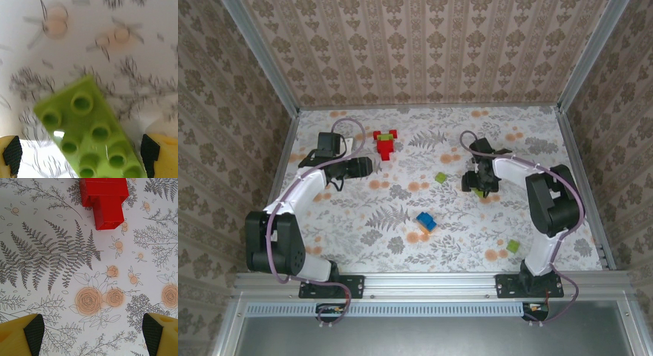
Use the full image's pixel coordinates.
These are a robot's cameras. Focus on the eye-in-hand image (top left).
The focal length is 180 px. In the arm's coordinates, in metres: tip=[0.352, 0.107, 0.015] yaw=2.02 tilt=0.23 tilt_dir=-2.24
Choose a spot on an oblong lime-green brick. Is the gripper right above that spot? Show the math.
Oblong lime-green brick: pixel (90, 139)
Spot straight below the gripper: (81, 143)
Offset right in the image: about 0.004 m
Offset up in the image: about 0.007 m
Image right, in the arm's axes = (cos(yaw), sin(yaw)) = (cos(2.02), sin(2.02)) = (-0.434, 0.901)
Image up, in the arm's axes = (-sin(yaw), cos(yaw)) = (-0.901, -0.434)
Move = offset right * image right + offset up * image up = 0.004 * (-0.434, 0.901) + 0.007 * (-0.901, -0.434) = (-0.008, 0.001) m
Goal = tip + move = (0.352, 0.107) + (-0.008, 0.001) = (0.344, 0.108) m
Distance to move = sqrt((-0.008)^2 + 0.001^2) = 0.008 m
Lined up (within 0.02 m)? 0.008 < 0.02, so yes
